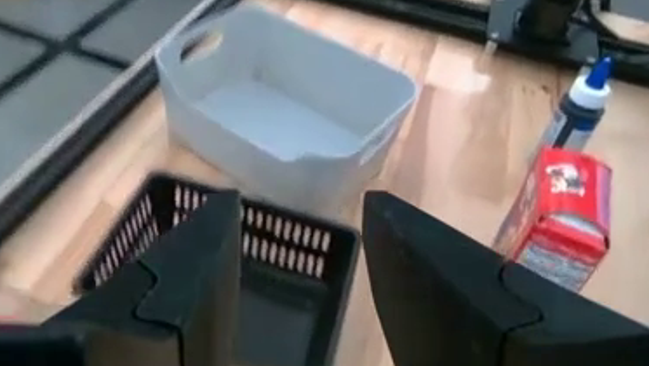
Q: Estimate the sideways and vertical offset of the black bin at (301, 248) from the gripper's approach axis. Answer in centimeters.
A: The in-plane displacement from the gripper axis to the black bin at (301, 248) amounts to 2.3 centimeters right and 16.2 centimeters down.
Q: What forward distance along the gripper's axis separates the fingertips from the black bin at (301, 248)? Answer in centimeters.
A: The approach depth from the fingertips to the black bin at (301, 248) is about 24.4 centimeters.
